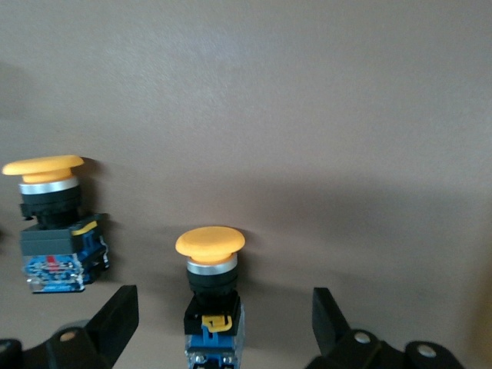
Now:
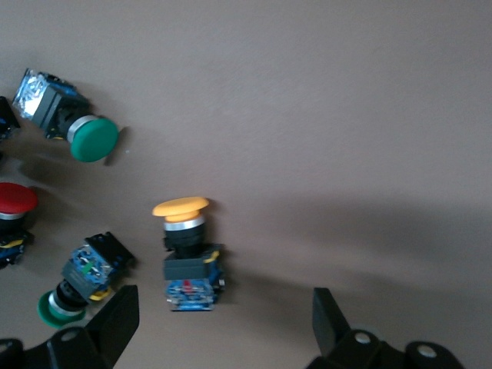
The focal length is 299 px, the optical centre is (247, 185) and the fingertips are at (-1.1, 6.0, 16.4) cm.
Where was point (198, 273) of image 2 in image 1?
[65, 247]
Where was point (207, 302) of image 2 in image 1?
[77, 282]
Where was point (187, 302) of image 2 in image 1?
[53, 282]
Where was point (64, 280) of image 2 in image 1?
out of view
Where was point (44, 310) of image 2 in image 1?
out of view
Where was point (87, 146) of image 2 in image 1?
out of view
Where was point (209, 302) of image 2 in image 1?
[79, 282]
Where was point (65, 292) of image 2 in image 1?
out of view
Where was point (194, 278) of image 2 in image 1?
[59, 253]
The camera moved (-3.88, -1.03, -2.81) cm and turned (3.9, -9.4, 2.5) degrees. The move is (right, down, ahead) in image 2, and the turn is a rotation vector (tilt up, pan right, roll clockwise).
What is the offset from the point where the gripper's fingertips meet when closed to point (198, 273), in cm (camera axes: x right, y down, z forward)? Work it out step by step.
In image 1: (65, 247)
Lens distortion: small
Without the rotation = (65, 247) rotated by (-3.9, 9.4, -2.5) degrees = (127, 269)
Disparity in x = 127 - 198 = -71 px
Pixels from centre = 127 - 247 = -120 px
Depth = (focal length × move right - pixels from centre × move ahead) / disparity = (299 × (-3.88) - (-120) × (-2.81)) / (-71) = (-1160.12 - 337.2) / (-71) = -1497.32 / (-71) = 21.1 cm
Right of the camera = (x - centre x) × depth / focal length = (198 - 247) × 21.1 / 299 = -3.5 cm
Down from the camera = (y - centre y) × depth / focal length = (273 - 185) × 21.1 / 299 = 6.2 cm
From the fingertips = (right, down, depth) - fingertips = (-3.5, 6.2, 21.1) - (-1.1, 6.0, 16.4) = (-2.4, 0.2, 4.7) cm
Between the fingers? no
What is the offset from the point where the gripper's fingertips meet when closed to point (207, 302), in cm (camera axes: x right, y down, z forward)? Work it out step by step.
In image 1: (77, 282)
Lens distortion: small
Without the rotation = (77, 282) rotated by (-3.9, 9.4, -2.5) degrees = (138, 303)
Disparity in x = 138 - 207 = -69 px
Pixels from centre = 138 - 247 = -109 px
Depth = (focal length × move right - pixels from centre × move ahead) / disparity = (299 × (-3.88) - (-109) × (-2.81)) / (-69) = (-1160.12 - 306.29) / (-69) = -1466.41 / (-69) = 21.3 cm
Right of the camera = (x - centre x) × depth / focal length = (207 - 247) × 21.3 / 299 = -2.8 cm
Down from the camera = (y - centre y) × depth / focal length = (302 - 185) × 21.3 / 299 = 8.3 cm
From the fingertips = (right, down, depth) - fingertips = (-2.8, 8.3, 21.3) - (-1.1, 6.0, 16.4) = (-1.7, 2.3, 4.9) cm
Between the fingers? no
